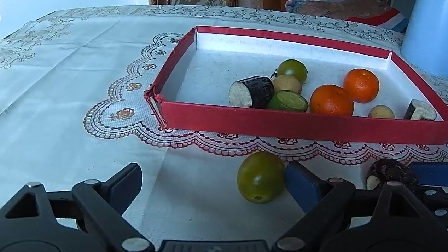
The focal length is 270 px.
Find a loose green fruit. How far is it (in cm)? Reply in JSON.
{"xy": [260, 182], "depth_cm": 15.4}
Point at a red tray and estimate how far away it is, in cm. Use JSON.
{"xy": [304, 128], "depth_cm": 21.1}
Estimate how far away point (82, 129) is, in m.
0.22
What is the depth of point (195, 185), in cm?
17.7
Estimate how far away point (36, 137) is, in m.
0.20
